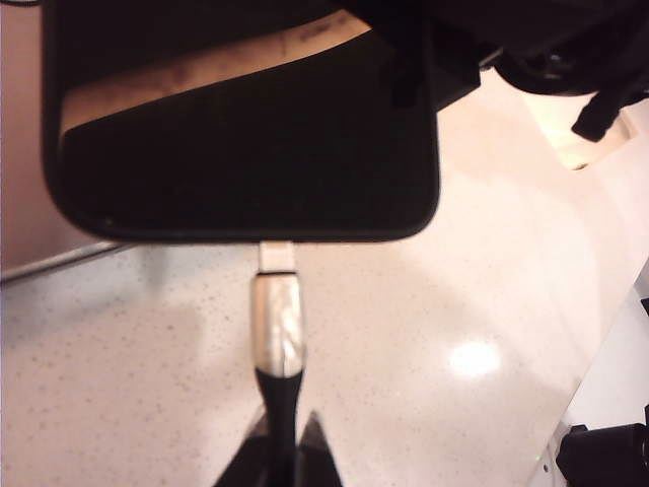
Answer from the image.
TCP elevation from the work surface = 8.2 cm.
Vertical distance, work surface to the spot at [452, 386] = 0.0 cm.
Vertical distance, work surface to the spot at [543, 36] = 14.2 cm.
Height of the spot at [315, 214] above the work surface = 10.7 cm.
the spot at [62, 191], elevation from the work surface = 9.8 cm.
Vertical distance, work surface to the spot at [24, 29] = 2.0 cm.
